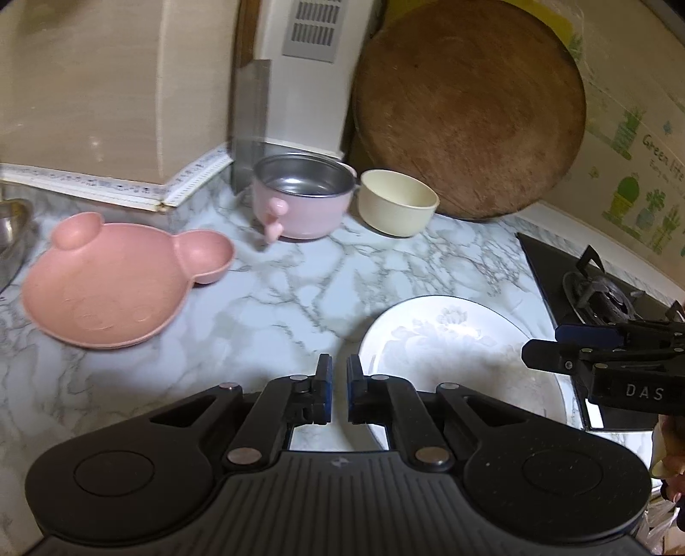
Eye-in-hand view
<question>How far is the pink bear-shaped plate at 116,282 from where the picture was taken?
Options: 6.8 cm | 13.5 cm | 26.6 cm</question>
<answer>26.6 cm</answer>
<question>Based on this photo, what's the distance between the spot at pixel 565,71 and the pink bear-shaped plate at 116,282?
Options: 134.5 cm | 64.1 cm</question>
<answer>64.1 cm</answer>
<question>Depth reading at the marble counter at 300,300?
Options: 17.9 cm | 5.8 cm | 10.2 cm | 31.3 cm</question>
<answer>31.3 cm</answer>
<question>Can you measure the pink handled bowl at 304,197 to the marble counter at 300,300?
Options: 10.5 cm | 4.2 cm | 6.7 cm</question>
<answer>10.5 cm</answer>
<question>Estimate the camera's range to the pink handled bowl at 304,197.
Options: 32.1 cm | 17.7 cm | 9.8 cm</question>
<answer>32.1 cm</answer>
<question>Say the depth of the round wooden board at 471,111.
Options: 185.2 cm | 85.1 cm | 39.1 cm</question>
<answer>39.1 cm</answer>
